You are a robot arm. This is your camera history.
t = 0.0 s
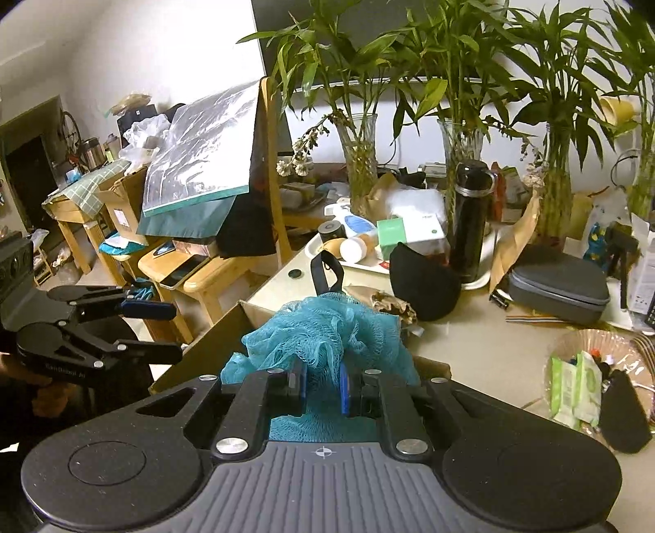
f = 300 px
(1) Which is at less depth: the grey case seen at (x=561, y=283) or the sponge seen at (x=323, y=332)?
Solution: The sponge
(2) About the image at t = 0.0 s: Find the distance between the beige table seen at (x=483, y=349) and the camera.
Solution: ~0.455 m
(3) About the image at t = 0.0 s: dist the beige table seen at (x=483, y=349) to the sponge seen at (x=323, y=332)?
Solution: ~0.430 m
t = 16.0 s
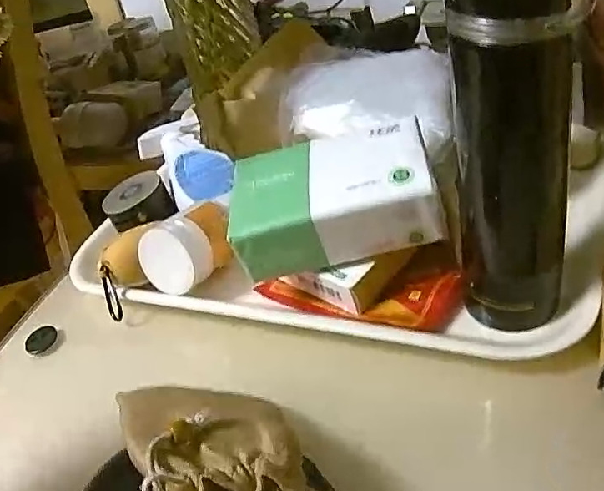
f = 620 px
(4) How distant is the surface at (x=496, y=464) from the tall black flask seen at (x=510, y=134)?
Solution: ~0.176 m
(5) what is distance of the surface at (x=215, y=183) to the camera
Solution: ~0.529 m
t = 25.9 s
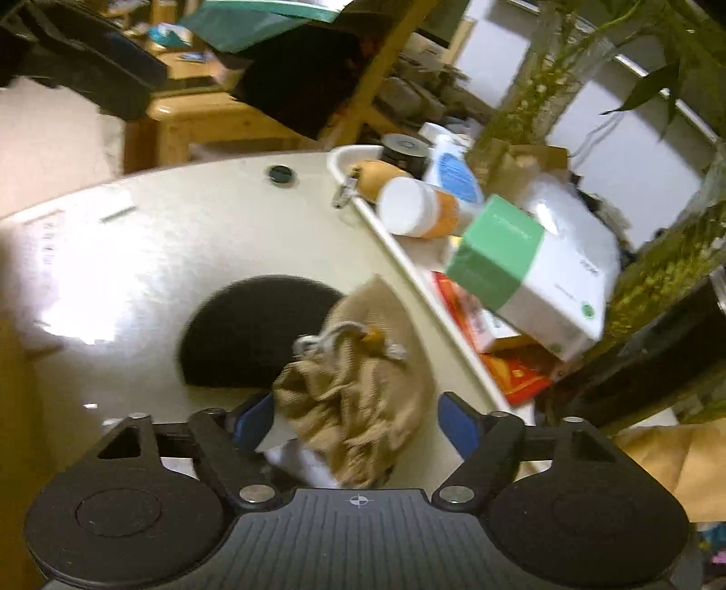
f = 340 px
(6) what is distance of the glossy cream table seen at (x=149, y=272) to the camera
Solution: ~0.232 m
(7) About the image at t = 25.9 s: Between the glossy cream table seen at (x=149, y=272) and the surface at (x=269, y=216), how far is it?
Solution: ~0.122 m
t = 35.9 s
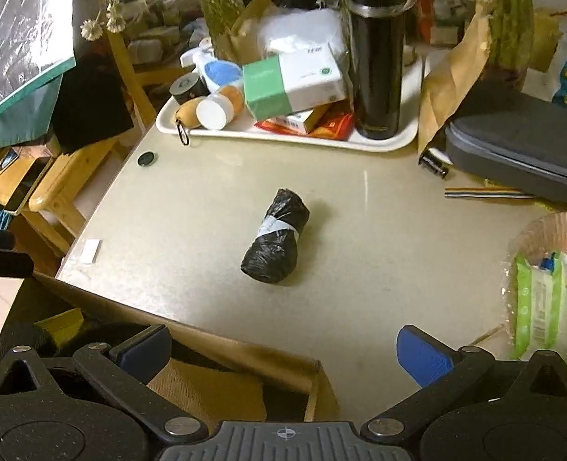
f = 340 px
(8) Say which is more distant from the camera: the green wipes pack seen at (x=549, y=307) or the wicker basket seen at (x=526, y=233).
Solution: The wicker basket
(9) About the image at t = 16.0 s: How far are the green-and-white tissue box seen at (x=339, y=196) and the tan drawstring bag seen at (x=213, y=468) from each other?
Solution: ~0.187 m
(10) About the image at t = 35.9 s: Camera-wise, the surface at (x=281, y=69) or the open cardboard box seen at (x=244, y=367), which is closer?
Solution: The open cardboard box seen at (x=244, y=367)
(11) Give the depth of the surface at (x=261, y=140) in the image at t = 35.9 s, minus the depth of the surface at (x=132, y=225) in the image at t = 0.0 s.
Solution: -0.529 m
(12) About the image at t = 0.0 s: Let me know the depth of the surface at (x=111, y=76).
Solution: ~1.636 m
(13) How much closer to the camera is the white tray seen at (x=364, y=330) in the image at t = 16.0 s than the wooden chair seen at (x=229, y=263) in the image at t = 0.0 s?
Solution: 0.461 m
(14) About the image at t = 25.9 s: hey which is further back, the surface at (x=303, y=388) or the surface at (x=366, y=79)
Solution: The surface at (x=366, y=79)
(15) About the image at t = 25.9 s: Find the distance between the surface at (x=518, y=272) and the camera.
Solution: ~0.226 m
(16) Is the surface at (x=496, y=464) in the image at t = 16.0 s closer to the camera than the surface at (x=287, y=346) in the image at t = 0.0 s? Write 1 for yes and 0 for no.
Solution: 0
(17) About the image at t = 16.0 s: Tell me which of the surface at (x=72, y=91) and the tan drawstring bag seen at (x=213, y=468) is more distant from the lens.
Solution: The surface at (x=72, y=91)
